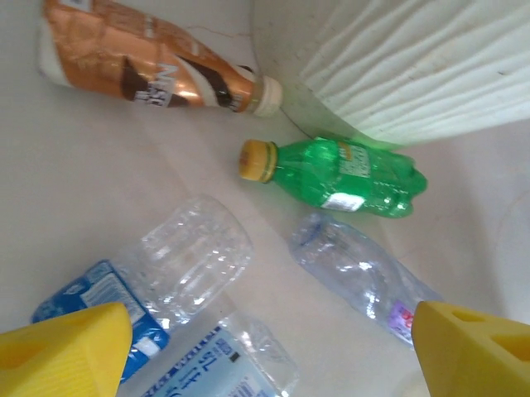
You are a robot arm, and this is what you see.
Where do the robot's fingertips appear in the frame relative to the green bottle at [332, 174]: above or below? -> Below
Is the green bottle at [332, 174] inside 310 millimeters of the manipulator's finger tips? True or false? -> True
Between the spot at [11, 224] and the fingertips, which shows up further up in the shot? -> The spot at [11, 224]
